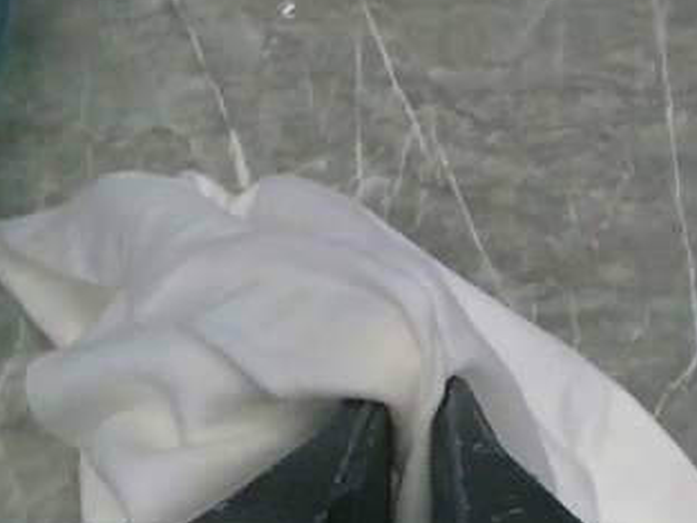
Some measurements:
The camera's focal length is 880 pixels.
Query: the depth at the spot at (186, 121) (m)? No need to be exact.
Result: 0.43
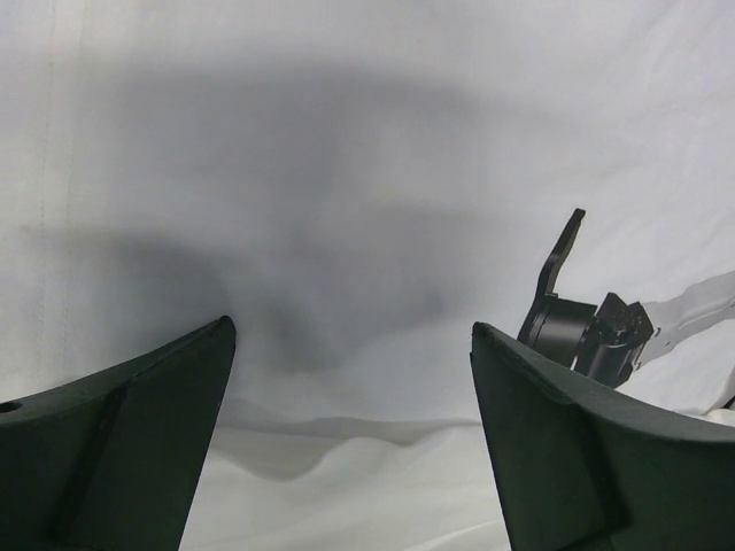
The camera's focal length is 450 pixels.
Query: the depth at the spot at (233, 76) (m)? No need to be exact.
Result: 0.12
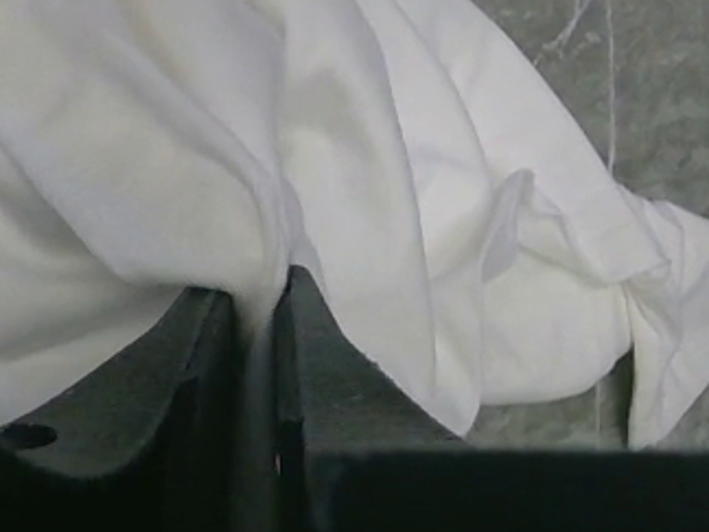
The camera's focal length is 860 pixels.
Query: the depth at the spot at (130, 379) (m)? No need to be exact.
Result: 0.09
